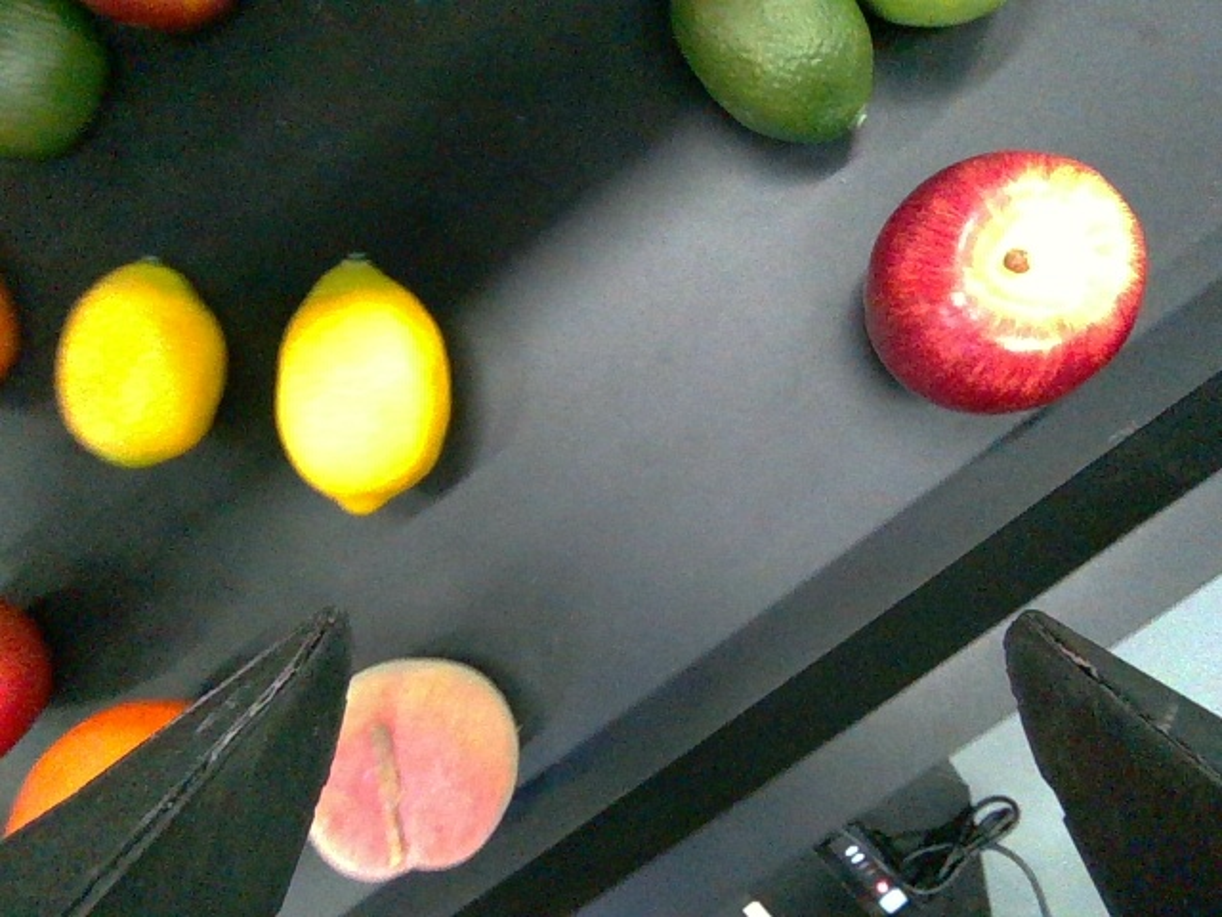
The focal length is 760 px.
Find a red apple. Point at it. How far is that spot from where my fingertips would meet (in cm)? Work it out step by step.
Where the fingertips would meet: pixel (670, 638), depth ≈ 10.0 cm
Red apple: pixel (1007, 281), depth ≈ 21.8 cm
Ahead = object depth - fingertip depth = 21.8 - 10.0 = 11.8 cm
Right of the fingertips ≈ 10.6 cm
Down from the fingertips ≈ -7.6 cm
Straight-line distance = √(ahead² + right² + down²) = √(11.8² + 10.6² + (-7.6)²) = 17.6 cm
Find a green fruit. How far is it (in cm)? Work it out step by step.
Pixel: (774, 63)
Edges: (694, 72), (873, 72)
Size in pixels = 873 - 694 = 179 px
Real size ≈ 6.5 cm
Depth = focal length · real size / size in pixels = 760 · 6.5 / 179 = 27.6 cm
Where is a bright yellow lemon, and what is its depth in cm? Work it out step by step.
Pixel: (365, 383)
Edges: (299, 475), (424, 309)
Size in pixels = √((424 - 299)² + (475 - 309)²) = 208 px
Real size ≈ 7.9 cm
Depth = focal length · real size / size in pixels = 760 · 7.9 / 208 = 28.9 cm
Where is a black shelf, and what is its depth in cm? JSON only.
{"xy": [726, 440], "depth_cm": 31.0}
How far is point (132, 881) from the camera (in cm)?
6.0
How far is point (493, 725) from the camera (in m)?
0.276
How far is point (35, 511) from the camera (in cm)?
35.2
